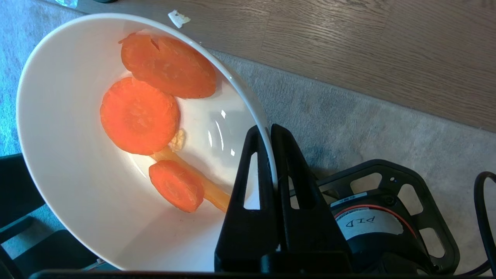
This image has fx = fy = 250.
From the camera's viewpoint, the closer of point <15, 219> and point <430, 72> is point <430, 72>.
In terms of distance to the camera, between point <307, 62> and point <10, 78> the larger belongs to point <10, 78>.
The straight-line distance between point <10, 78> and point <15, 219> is 533 millimeters.
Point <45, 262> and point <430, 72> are 1446 millimeters apart.
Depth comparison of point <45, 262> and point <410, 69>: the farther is point <45, 262>.
